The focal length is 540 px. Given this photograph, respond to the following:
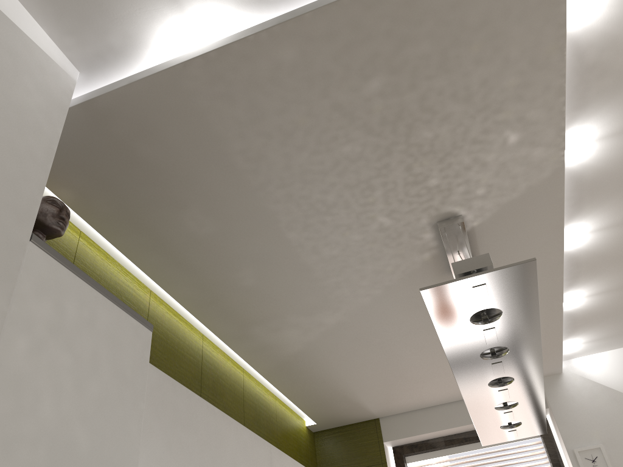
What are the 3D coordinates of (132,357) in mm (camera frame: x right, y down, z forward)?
(-525, 366, 1588)

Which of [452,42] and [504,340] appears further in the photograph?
[504,340]

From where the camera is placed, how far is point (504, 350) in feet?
6.62

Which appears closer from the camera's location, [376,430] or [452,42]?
[452,42]

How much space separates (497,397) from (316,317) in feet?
3.45

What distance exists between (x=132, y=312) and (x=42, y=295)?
364 millimetres

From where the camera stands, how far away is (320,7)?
157 centimetres

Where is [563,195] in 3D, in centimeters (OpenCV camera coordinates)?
(109, -16, 234)

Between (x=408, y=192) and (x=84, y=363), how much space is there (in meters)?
1.39

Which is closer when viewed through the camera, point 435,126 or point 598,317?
point 435,126

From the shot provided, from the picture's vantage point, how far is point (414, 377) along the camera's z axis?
373cm

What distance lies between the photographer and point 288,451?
3.79m

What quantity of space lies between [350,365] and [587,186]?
1788 mm

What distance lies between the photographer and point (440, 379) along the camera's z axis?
12.4 ft

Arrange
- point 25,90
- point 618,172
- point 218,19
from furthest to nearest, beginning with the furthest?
point 618,172 > point 218,19 > point 25,90

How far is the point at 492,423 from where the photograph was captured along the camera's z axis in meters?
2.52

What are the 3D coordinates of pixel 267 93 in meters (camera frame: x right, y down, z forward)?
(-0.15, -0.46, 1.79)

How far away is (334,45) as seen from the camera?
1668mm

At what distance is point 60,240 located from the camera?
2.15 m

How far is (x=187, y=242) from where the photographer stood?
2354 mm

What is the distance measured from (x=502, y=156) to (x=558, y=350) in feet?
6.71

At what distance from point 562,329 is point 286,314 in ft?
5.81

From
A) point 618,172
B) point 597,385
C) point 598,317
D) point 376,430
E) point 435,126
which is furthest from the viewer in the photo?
point 376,430
